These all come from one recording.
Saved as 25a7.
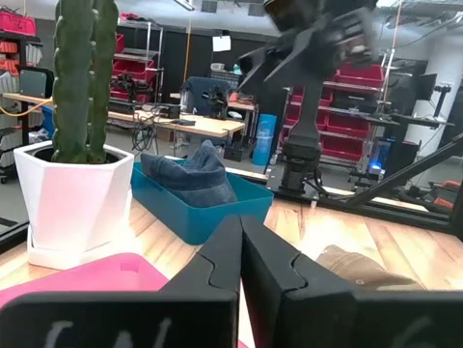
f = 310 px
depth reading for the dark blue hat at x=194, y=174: 53.9 cm
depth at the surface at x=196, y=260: 7.1 cm
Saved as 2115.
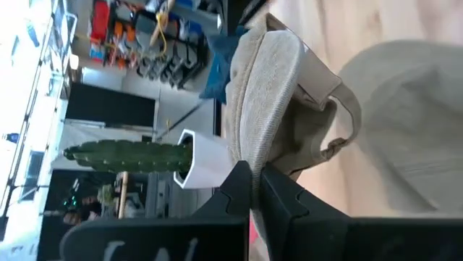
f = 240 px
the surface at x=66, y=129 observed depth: 446.0 cm
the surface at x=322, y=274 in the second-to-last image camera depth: 6.7 cm
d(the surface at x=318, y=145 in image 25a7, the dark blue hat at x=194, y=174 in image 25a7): 33.0 cm
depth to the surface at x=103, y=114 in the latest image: 477.8 cm
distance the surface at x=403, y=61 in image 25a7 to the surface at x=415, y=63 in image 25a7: 14.2 cm
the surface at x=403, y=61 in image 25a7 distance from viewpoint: 437.8 cm
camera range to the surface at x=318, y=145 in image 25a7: 72.8 cm
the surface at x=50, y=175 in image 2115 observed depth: 406.5 cm
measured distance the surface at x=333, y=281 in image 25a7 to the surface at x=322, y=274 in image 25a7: 0.4 cm
